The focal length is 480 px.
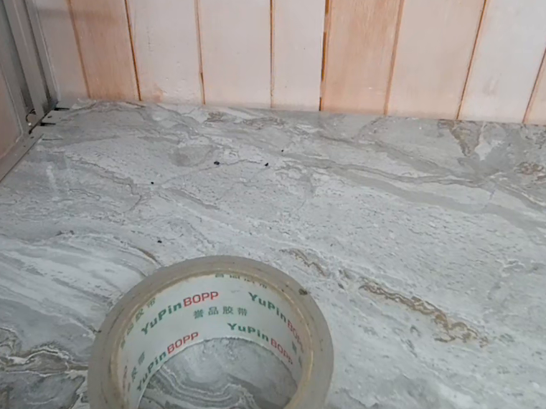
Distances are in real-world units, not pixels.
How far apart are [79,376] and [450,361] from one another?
0.182m

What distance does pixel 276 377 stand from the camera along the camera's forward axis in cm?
23.4

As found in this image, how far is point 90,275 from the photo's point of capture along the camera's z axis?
0.286 metres

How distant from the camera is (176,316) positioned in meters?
0.231

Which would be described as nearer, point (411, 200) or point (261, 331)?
point (261, 331)

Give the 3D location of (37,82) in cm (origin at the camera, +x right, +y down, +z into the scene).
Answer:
(-21.1, -10.3, 43.6)

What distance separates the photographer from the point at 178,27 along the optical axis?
0.440m

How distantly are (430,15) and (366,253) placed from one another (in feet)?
0.757

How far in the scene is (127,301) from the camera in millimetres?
209

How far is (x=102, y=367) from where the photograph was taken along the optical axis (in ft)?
0.614

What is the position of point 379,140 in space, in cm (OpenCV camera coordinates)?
(8.8, -4.9, 39.7)

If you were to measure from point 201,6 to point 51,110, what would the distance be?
0.160 meters

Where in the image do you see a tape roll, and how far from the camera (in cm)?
(211, 396), 22.8 cm

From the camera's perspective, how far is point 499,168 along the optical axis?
1.213 feet

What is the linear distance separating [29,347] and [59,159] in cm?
16.8

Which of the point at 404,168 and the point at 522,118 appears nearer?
the point at 404,168

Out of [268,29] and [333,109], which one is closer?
[268,29]

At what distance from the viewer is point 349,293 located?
27.6 cm
